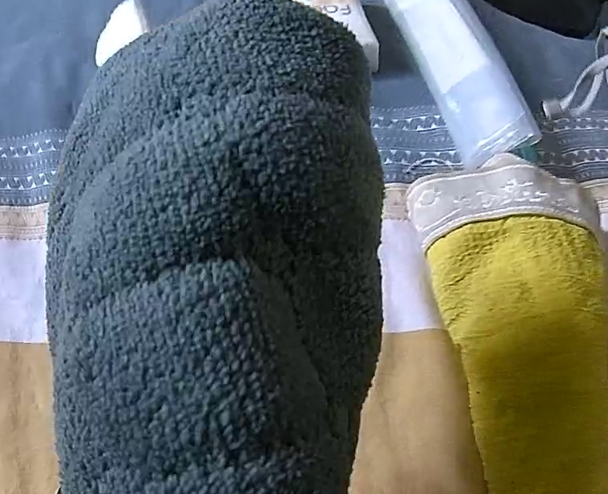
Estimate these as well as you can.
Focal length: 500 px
How far does point (552, 217) lie from the point of view of this shot? Roughly is fine.

About 20cm from the camera.

Would point (487, 295) be farther from the viewpoint than point (283, 106)?

yep

Judge whether point (565, 160) lies more than 13cm away from the camera.

yep

From where the camera stands, is point (276, 27) or point (483, 308) closer?

Looks like point (276, 27).

